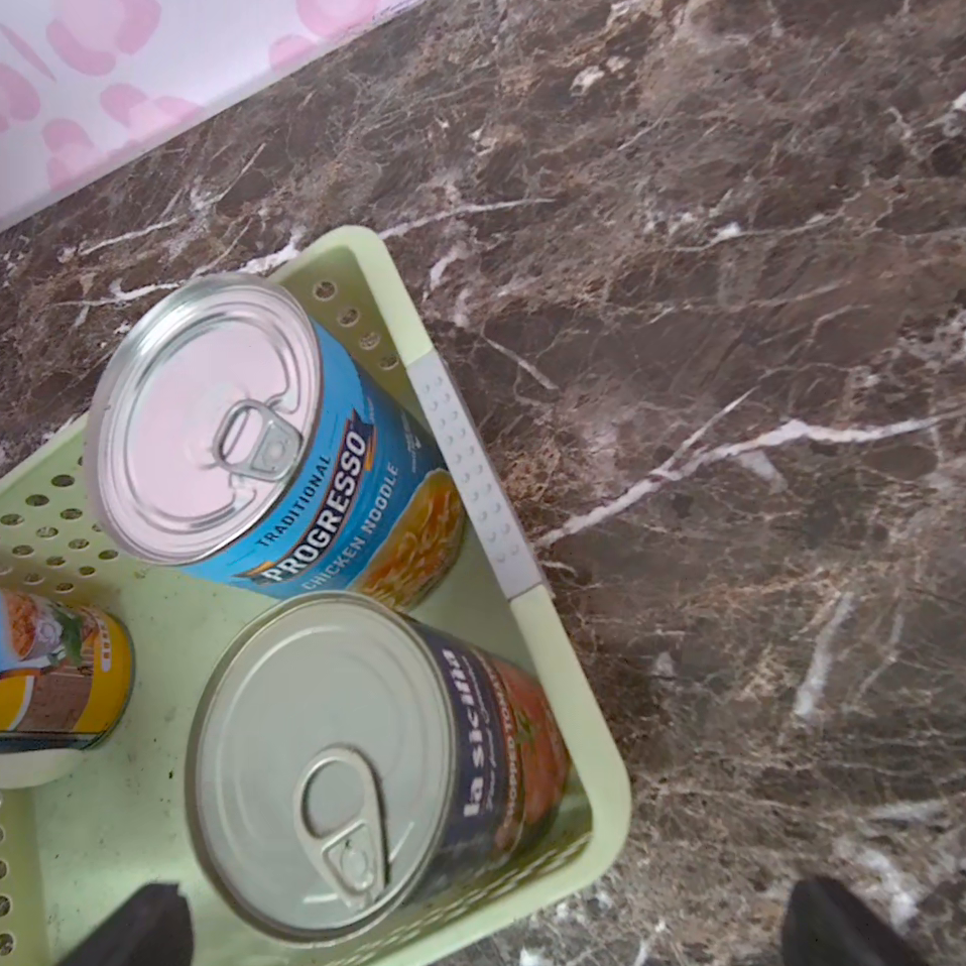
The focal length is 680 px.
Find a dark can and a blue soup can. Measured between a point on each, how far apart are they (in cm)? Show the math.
Dark can: pixel (380, 764), depth ≈ 15.7 cm
Blue soup can: pixel (266, 478), depth ≈ 18.8 cm
Offset in the image plane ≈ 7.4 cm
Depth offset = 18.8 - 15.7 = 3.1 cm
Straight-line distance = sqrt(offset in the image plane^2 + depth offset^2) = sqrt(7.4^2 + 3.1^2) = 8.0 cm
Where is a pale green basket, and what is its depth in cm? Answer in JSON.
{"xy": [57, 848], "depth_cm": 32.1}
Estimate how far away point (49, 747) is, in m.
0.303
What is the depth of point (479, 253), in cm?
31.9
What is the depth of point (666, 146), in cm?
29.7
